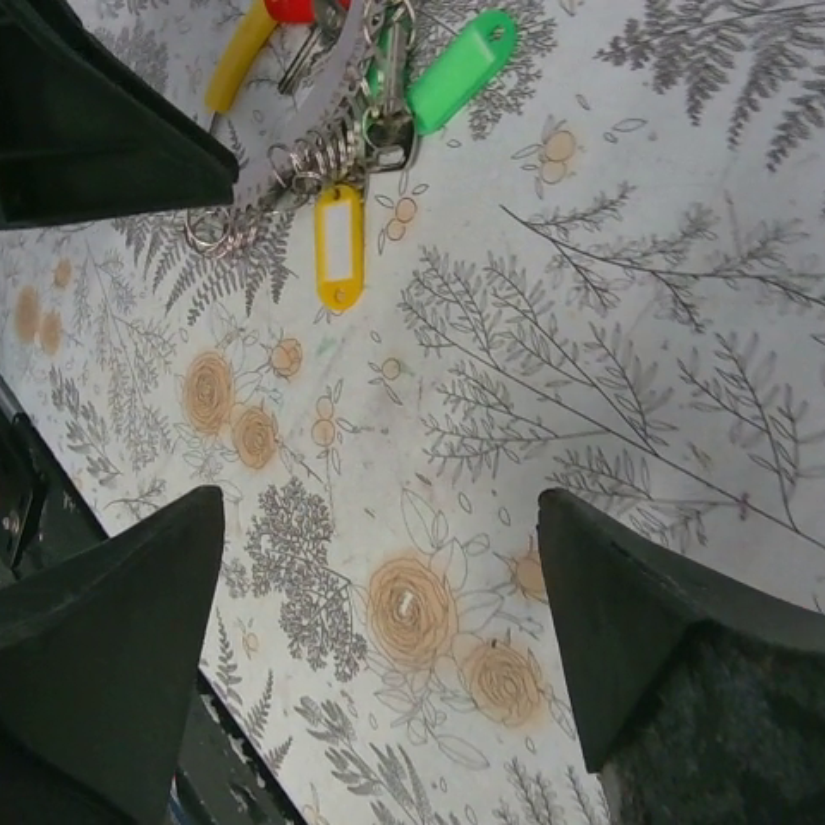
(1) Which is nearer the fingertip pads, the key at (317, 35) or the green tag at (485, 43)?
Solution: the green tag
